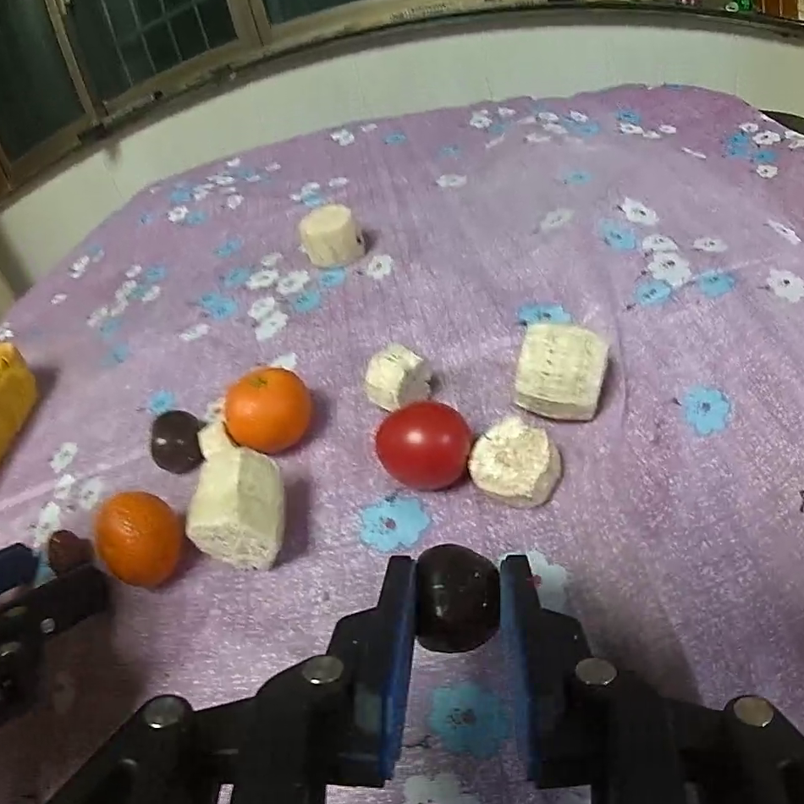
How far should the jaws open to grab the tomato at <422, 445>, in centimeters? Roughly is fine.
3 cm.

Tell me how far it is between the tomato at <422, 445> and the oranges at <139, 538>. I need it in centimeters. Roughly is fine.
10 cm.

Tell which is farther away: the dark round fruit at <458, 600> or the oranges at <139, 538>.
The oranges.

